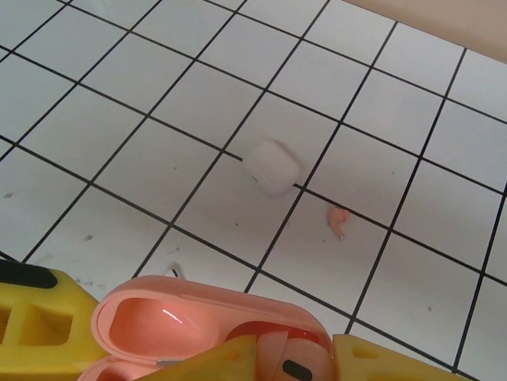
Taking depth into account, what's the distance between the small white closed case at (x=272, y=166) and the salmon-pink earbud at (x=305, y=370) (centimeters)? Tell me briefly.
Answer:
Best guess: 31.1 cm.
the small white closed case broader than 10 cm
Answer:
no
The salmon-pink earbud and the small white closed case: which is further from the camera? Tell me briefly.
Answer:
Farther: the small white closed case
